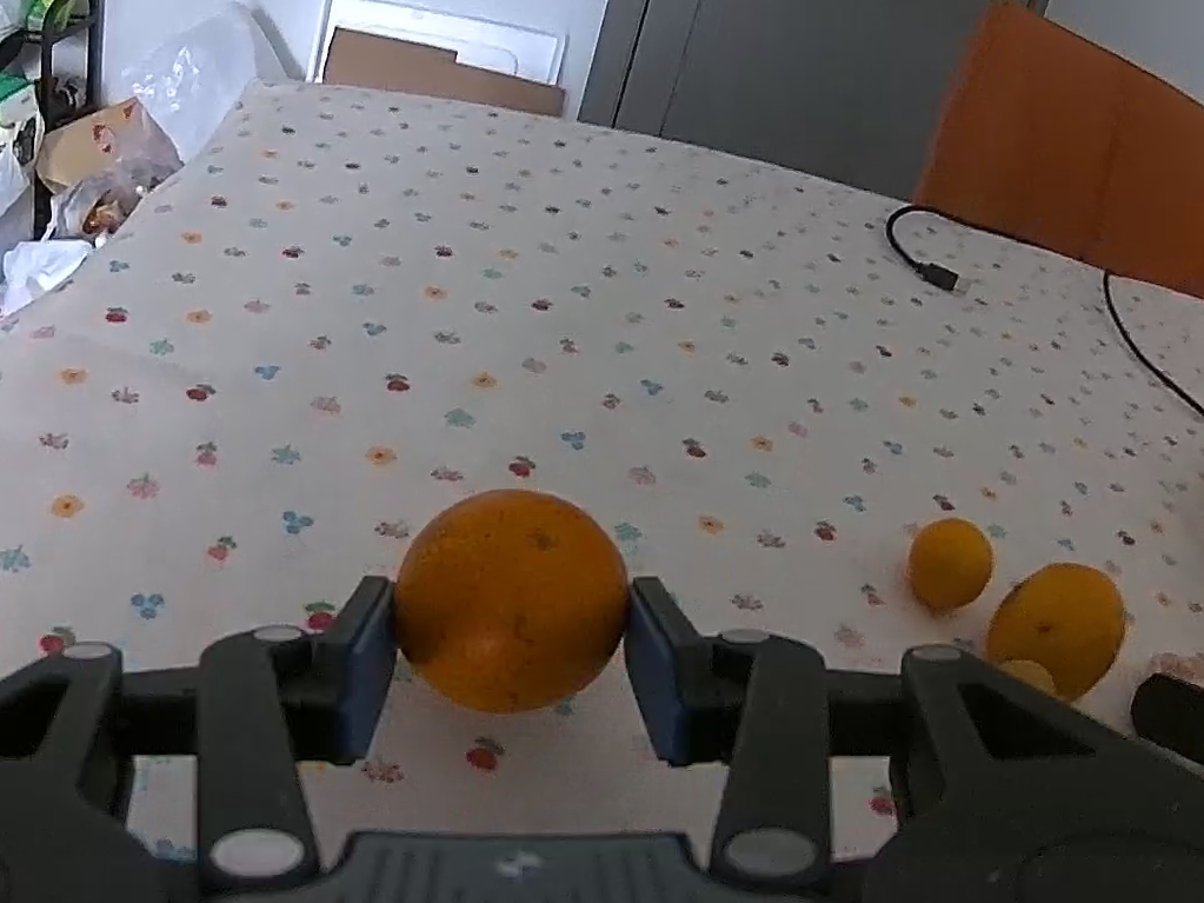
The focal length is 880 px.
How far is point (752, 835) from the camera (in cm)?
6.3
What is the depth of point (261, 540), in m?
0.193
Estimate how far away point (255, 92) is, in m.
0.433
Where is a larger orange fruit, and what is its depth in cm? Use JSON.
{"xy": [514, 589], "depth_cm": 13.1}
